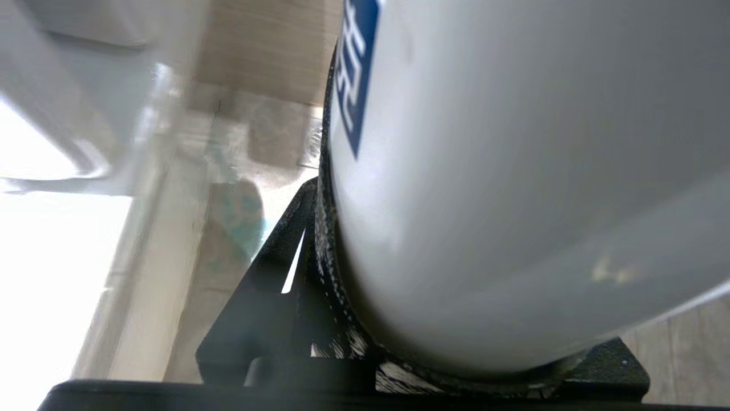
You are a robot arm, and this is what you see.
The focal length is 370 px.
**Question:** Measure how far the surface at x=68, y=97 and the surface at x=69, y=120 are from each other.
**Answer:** The distance is about 0.4 inches.

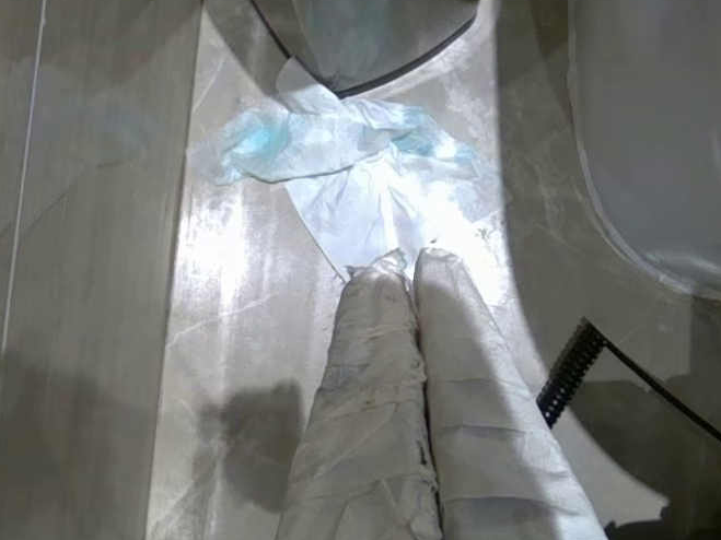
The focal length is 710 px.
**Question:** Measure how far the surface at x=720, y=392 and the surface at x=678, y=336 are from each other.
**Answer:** The distance is about 2.6 inches.

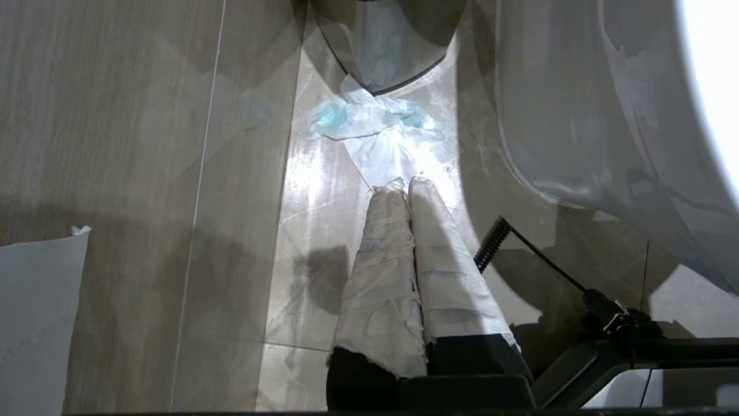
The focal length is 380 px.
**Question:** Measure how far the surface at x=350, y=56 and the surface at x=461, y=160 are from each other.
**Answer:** The distance is about 10.2 inches.

